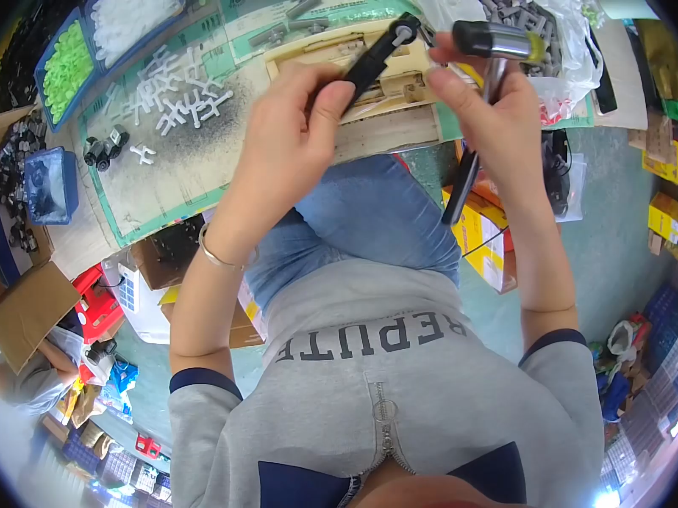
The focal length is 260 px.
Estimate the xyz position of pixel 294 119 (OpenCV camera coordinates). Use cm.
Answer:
(-2.6, -7.8, 13.5)

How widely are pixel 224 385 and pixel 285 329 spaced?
114 mm

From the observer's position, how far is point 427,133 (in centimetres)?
22.6

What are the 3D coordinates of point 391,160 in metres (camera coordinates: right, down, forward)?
(0.065, -0.115, 0.304)

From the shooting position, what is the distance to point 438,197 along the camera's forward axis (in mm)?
934

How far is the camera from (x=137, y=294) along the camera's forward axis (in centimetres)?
76.1

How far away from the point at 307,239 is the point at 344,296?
13.5cm

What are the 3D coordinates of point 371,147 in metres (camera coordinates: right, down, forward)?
(0.031, -0.102, 0.233)

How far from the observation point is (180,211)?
0.254m

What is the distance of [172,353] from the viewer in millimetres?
237

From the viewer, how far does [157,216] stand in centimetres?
25.3

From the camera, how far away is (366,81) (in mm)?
142

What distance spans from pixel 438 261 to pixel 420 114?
207 mm

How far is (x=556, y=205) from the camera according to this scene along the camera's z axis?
487 mm

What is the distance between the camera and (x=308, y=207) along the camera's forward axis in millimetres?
317
